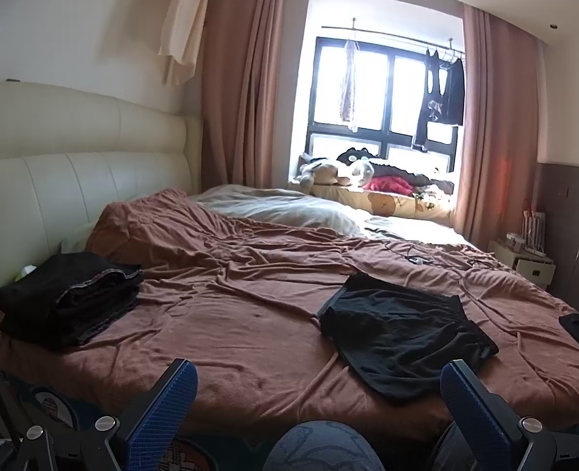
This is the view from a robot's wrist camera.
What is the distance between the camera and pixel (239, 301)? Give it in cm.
66.9cm

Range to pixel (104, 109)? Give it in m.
1.003m

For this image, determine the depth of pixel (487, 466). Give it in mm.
51mm

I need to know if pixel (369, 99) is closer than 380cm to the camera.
yes

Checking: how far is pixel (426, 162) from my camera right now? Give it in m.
2.650m

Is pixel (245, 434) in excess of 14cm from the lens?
yes

